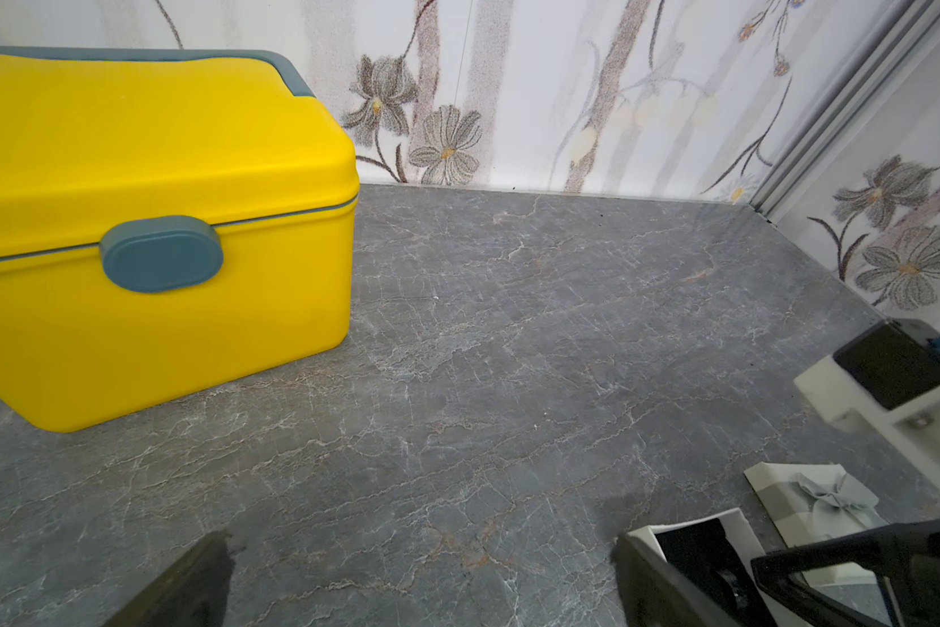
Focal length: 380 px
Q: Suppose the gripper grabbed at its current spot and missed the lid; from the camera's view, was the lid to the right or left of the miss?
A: Left
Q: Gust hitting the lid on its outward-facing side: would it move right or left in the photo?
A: Right
